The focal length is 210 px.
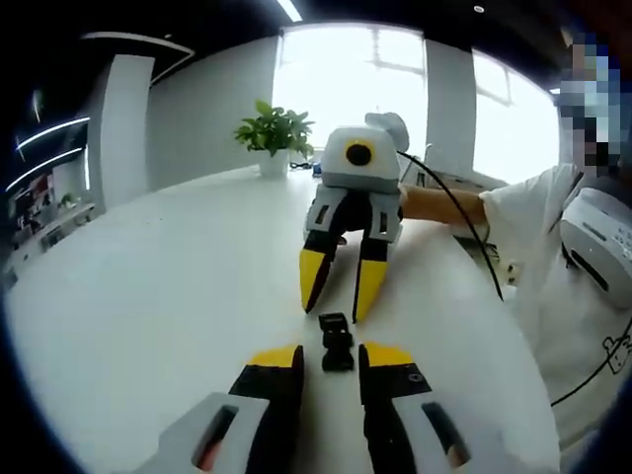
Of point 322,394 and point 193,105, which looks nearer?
point 322,394

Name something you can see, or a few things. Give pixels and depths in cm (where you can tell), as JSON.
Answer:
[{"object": "white table", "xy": [158, 297], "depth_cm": 16.5}, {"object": "black plastic buckle", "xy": [337, 342], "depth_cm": 13.0}, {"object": "white sleeve", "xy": [537, 222]}, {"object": "potted plant", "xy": [275, 132], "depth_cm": 77.6}]

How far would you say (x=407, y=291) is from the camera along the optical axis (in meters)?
0.20

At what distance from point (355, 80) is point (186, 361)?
254.1 cm

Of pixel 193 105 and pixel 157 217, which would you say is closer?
pixel 157 217

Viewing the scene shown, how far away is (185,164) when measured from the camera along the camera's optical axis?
2136mm

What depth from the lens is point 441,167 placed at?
1.94m

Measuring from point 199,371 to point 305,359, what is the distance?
0.08 metres

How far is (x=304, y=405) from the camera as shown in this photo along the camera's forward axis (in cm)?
9.9

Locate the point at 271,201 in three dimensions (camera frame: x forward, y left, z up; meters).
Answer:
(0.491, 0.132, 0.112)

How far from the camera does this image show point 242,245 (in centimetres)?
27.9

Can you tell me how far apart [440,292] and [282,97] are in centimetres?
255.2

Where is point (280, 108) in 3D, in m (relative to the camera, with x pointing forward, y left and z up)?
(0.817, 0.210, 0.664)

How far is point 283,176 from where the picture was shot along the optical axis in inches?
35.94

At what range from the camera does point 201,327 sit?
14.4cm

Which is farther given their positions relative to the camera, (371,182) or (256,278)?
(256,278)

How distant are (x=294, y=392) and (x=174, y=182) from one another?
3.09 meters

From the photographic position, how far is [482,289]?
7.82 inches
